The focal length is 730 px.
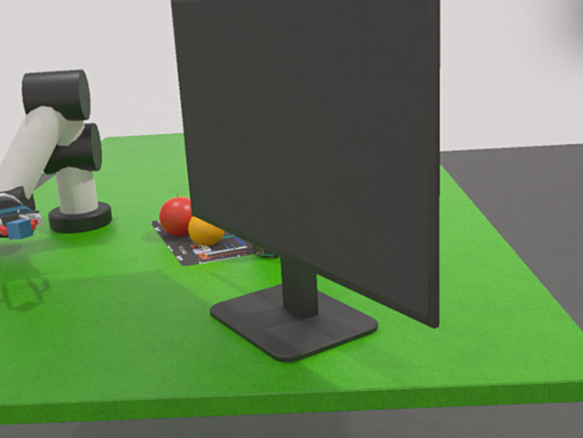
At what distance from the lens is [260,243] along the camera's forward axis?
1.085 meters

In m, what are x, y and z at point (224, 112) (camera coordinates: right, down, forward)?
(-0.100, -0.158, 1.092)

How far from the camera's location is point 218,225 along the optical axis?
1.192m

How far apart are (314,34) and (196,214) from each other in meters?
0.478

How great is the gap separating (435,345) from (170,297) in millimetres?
436

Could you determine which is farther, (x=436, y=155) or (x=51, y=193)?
(x=51, y=193)

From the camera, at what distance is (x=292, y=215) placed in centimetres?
99.3

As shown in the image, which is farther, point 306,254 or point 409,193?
point 306,254

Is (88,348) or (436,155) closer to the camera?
(436,155)

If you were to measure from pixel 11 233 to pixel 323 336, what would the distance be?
0.542 m

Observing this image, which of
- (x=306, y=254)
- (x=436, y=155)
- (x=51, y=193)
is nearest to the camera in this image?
(x=436, y=155)

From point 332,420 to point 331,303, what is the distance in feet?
4.442

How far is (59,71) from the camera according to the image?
1.445 meters

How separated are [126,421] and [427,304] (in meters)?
1.830

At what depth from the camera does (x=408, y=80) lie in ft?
2.465

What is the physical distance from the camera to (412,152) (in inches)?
30.24

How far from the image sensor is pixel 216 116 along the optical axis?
1.117 meters

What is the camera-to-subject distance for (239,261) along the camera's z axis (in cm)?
131.8

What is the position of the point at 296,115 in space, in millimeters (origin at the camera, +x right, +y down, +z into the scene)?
(7, -132, 933)

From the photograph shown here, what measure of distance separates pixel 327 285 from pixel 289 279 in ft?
0.480

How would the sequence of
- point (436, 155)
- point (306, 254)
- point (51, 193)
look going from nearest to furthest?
point (436, 155) < point (306, 254) < point (51, 193)

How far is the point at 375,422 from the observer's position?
2319 mm

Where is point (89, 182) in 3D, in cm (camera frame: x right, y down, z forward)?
(-43.1, -7.8, 155.2)
